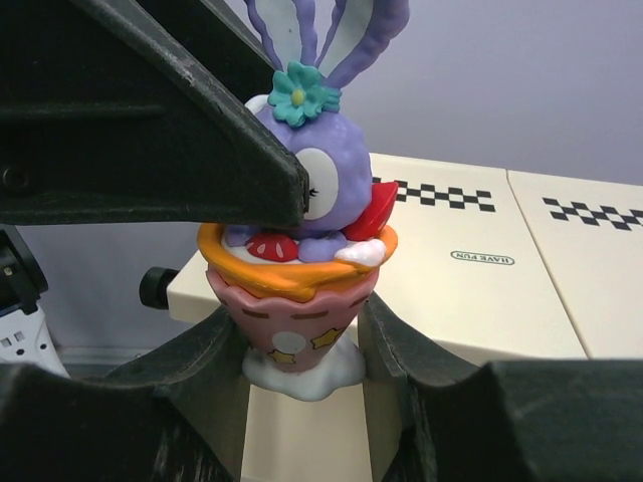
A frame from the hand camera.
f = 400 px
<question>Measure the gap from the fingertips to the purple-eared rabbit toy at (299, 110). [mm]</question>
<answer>roughly 81 mm</answer>
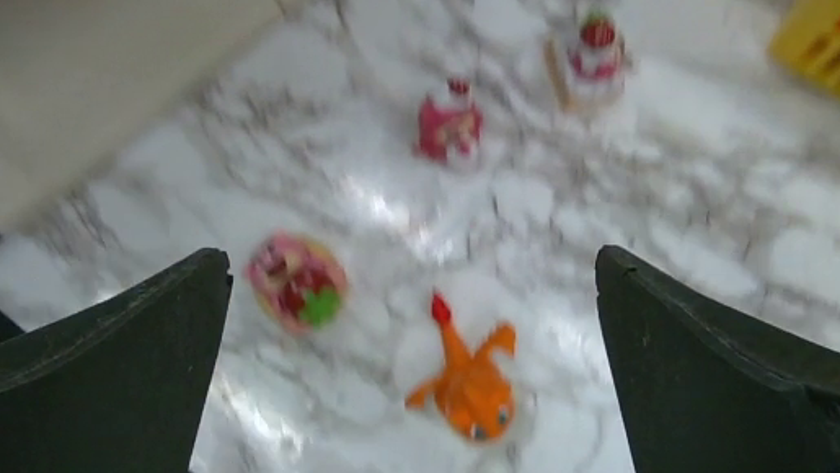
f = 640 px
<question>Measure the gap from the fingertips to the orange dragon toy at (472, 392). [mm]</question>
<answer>roughly 222 mm</answer>
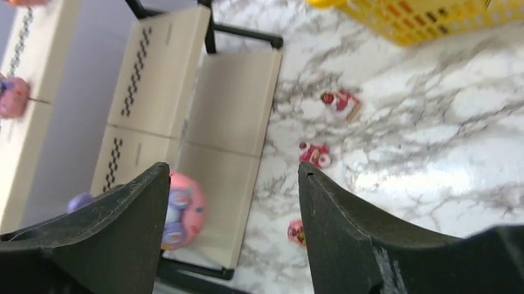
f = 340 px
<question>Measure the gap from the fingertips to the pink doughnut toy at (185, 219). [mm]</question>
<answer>roughly 120 mm</answer>
